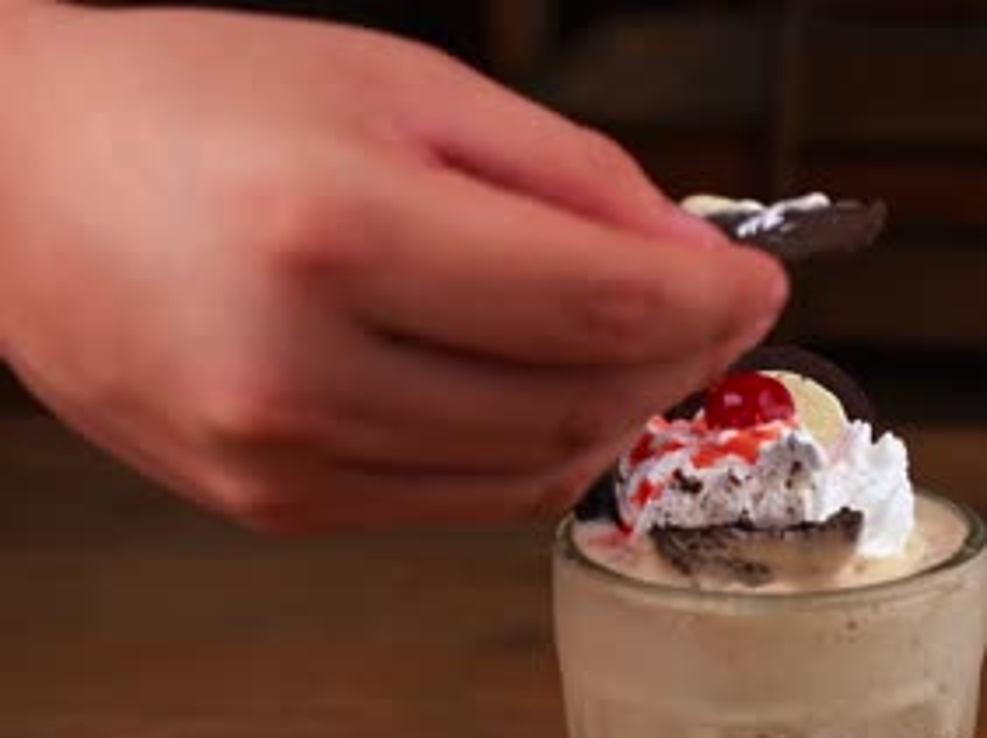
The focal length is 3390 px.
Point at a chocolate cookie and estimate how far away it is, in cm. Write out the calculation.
Pixel: (761, 550)
Endpoints: (663, 554), (855, 543)
Size in pixels = sqrt((855 - 663)**2 + (554 - 543)**2) = 192 px
True size ~ 3.7 cm
Depth = focal length * true size / size in pixels = 3390 * 3.7 / 192 = 65.3 cm
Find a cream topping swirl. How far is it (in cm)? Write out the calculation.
Pixel: (768, 480)
Endpoints: (621, 473), (911, 491)
Size in pixels = sqrt((911 - 621)**2 + (491 - 473)**2) = 291 px
True size ~ 5.6 cm
Depth = focal length * true size / size in pixels = 3390 * 5.6 / 291 = 65.2 cm
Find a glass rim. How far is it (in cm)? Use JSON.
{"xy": [789, 596], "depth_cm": 64.3}
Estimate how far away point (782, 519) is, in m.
0.654
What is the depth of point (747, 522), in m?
0.652
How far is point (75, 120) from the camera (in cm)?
50.5
